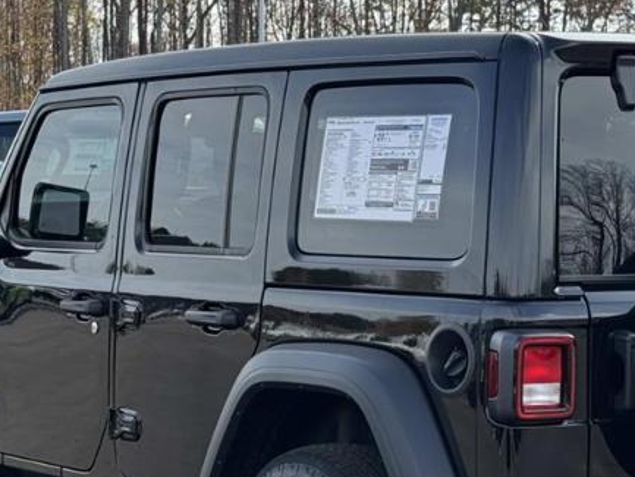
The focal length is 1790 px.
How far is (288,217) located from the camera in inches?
197

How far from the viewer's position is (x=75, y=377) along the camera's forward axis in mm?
5779

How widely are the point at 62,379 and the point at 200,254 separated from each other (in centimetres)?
85

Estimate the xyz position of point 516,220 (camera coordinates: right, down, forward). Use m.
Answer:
(0.48, -0.04, 4.32)

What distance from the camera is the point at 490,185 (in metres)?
4.39

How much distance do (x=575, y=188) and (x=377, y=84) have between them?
680 mm

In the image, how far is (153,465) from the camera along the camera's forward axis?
539 cm

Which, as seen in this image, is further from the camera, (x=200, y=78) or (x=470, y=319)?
(x=200, y=78)

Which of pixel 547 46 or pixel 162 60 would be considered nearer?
pixel 547 46

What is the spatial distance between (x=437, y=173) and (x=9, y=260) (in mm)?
2135

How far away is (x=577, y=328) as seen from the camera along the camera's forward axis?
4293mm

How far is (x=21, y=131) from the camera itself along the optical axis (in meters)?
6.41

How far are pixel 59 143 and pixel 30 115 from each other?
0.31 m

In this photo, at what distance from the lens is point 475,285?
4364 millimetres

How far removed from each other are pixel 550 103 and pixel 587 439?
0.83 meters

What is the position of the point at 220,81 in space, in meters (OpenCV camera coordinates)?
(-0.28, -0.46, 5.36)

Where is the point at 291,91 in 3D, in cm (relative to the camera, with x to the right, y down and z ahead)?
(-7, -41, 507)

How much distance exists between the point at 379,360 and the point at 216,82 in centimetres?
125

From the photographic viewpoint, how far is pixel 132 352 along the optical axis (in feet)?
17.9

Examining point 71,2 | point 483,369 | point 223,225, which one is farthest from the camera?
point 71,2

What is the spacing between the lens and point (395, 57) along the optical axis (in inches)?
187

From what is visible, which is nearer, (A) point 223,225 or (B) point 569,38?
(B) point 569,38

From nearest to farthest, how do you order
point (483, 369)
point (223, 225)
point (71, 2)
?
point (483, 369)
point (223, 225)
point (71, 2)
